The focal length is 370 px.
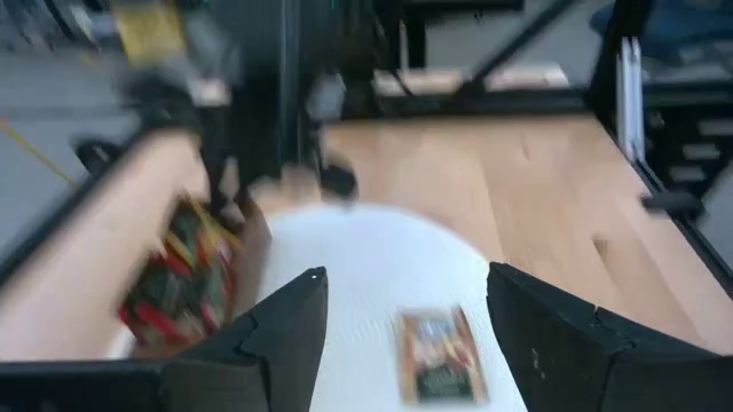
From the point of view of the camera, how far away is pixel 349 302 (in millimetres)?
351

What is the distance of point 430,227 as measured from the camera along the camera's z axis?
1.354 feet

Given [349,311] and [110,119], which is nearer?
[349,311]

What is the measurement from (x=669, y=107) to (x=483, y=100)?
0.258m

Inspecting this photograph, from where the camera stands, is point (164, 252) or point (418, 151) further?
point (418, 151)

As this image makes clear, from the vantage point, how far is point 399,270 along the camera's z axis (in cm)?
37.3

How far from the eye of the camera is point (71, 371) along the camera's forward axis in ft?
0.115

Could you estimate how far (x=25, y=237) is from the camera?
43.5 cm

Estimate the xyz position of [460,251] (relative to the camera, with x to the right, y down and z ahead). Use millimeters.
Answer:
(94, 43, 383)

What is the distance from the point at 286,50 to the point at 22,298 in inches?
16.79

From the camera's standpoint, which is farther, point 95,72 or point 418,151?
point 95,72

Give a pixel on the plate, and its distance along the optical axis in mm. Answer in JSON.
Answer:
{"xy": [355, 269], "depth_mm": 380}

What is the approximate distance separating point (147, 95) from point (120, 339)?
233 millimetres

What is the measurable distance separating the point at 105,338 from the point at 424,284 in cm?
30.5

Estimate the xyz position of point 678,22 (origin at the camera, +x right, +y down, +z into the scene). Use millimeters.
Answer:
(1336, -810, 1588)

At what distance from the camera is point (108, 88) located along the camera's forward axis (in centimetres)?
306.7

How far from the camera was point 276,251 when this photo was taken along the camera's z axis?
0.408m

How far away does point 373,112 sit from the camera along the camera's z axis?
1.903ft
